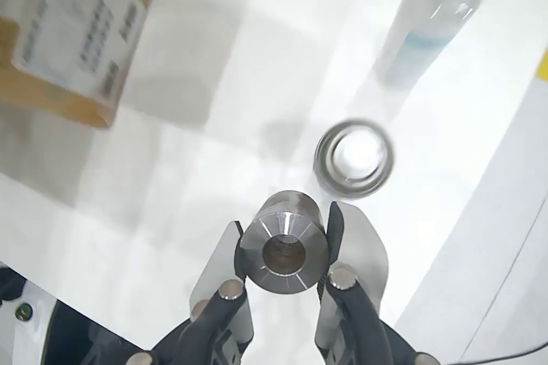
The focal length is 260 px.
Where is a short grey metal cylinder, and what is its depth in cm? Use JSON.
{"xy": [284, 251], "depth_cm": 10.4}
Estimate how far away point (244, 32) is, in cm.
22.6
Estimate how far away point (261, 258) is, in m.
0.100
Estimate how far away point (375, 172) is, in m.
0.131
